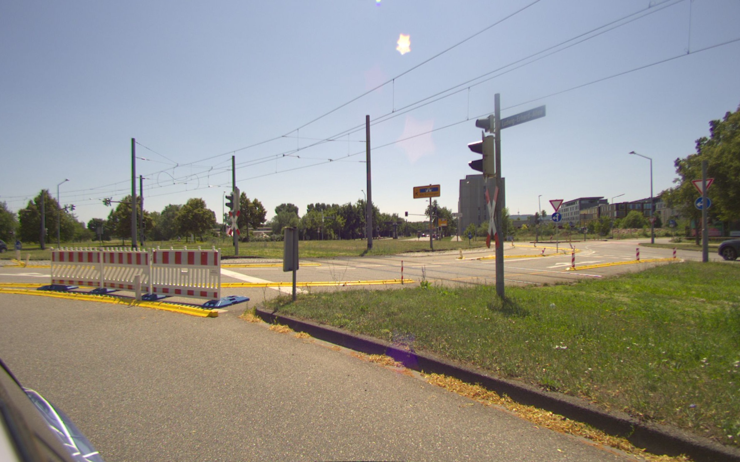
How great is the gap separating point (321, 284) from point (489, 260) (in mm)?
10288

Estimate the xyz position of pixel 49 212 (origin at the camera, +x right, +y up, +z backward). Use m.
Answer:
(-51.99, 2.76, -63.58)

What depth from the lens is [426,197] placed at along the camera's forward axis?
24796 millimetres

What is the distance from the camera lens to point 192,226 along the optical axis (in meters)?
72.5

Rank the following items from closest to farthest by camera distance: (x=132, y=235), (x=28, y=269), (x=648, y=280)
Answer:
(x=648, y=280) < (x=28, y=269) < (x=132, y=235)

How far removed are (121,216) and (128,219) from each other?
8970 mm

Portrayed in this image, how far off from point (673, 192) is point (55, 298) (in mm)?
48180

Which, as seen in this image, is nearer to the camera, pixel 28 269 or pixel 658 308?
pixel 658 308

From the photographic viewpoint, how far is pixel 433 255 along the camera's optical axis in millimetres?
20016

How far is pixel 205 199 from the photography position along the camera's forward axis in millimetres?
75007

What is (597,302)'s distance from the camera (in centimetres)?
707

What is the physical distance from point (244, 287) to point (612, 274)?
11.2 meters

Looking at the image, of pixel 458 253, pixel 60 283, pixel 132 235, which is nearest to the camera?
pixel 60 283

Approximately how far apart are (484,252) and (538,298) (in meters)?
15.8

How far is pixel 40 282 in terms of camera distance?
36.9ft

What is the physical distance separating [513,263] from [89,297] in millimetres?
14342

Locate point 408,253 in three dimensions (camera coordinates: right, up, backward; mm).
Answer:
(2447, -1261, -21237)

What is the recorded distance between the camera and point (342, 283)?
33.2 ft

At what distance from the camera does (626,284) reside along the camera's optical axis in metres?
9.17

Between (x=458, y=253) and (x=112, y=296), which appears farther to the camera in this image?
(x=458, y=253)

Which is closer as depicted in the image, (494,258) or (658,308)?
(658,308)

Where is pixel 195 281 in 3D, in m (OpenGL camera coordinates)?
(-4.84, -1.44, -11.00)

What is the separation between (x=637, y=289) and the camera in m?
8.60
